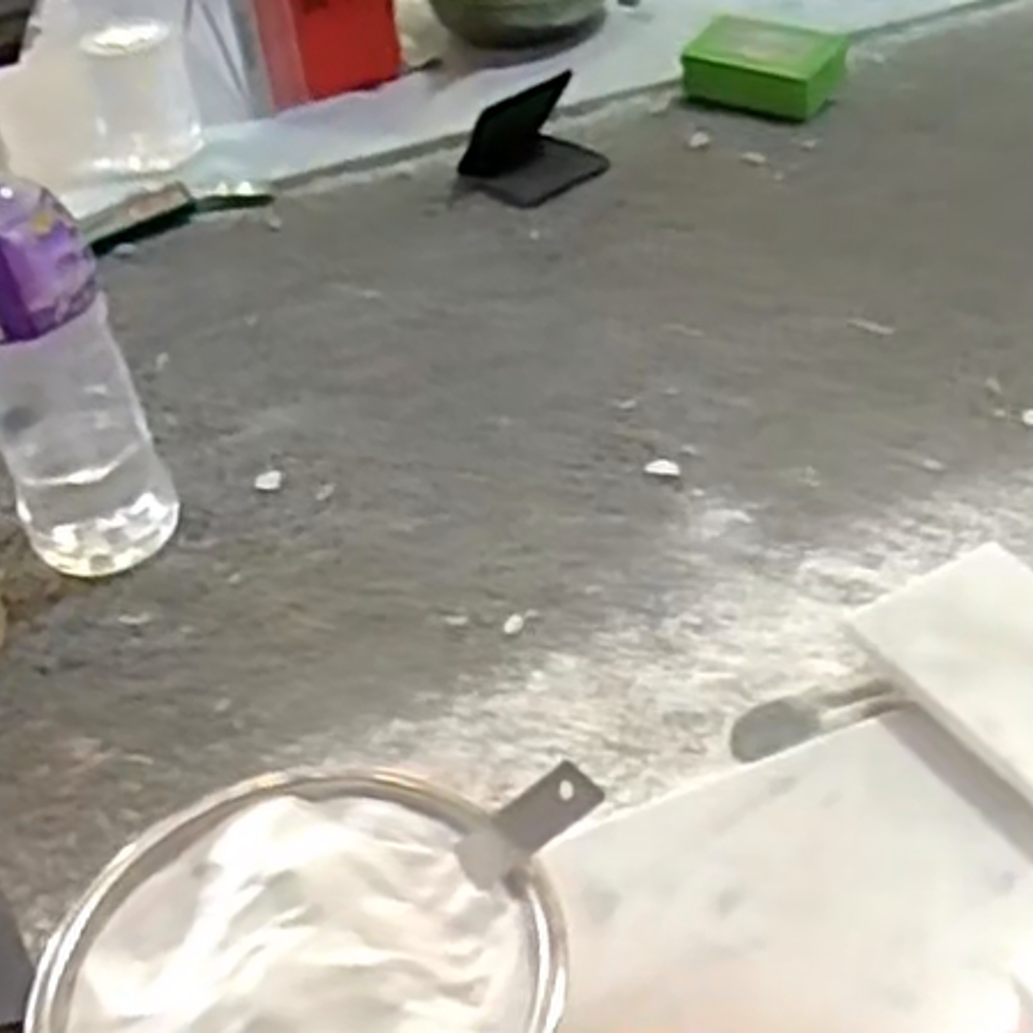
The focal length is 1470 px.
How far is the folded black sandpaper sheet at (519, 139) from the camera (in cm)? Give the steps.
Edges: (571, 70), (461, 187)
Physical size ≈ 10.0 cm
Size in pixels = √((571 − 461)² + (187 − 70)²) = 161 px
Depth = focal length × physical size ÷ size in pixels = 1470 × 10.0 ÷ 161 = 91.3 cm
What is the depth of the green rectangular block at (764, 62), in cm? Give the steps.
Edges: (682, 51), (839, 83)
Physical size ≈ 10.7 cm
Size in pixels = √((839 − 682)² + (83 − 51)²) = 160 px
Depth = focal length × physical size ÷ size in pixels = 1470 × 10.7 ÷ 160 = 98.3 cm
